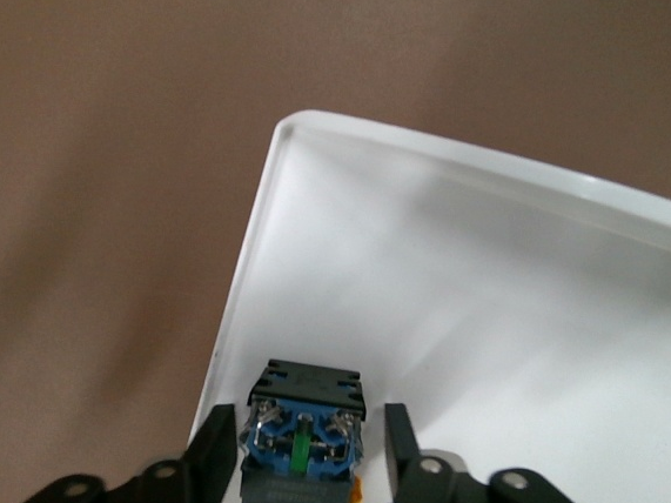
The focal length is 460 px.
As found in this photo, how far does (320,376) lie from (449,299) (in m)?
0.053

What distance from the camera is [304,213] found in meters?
0.155

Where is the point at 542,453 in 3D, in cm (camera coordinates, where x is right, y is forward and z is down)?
(7.8, 16.8, 7.6)

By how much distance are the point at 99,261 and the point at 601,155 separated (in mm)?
394

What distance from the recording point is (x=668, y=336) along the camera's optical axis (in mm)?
153

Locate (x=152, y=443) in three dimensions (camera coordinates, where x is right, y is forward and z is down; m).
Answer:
(-0.155, 0.380, 0.163)

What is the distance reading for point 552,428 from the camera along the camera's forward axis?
168 mm

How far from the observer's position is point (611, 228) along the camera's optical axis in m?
0.143

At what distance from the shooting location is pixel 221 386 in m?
0.166

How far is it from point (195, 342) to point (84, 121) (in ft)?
0.614

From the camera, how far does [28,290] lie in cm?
35.8

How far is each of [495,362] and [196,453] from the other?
0.106 m

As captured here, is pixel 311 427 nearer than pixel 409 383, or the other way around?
pixel 311 427

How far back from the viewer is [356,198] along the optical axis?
15.0 cm

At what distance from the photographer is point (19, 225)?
0.350 metres

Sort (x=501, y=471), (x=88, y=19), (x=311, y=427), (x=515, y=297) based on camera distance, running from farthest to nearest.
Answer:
(x=88, y=19), (x=515, y=297), (x=311, y=427), (x=501, y=471)

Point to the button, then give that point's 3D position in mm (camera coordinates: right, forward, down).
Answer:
(302,447), at (-10, 134, 58)
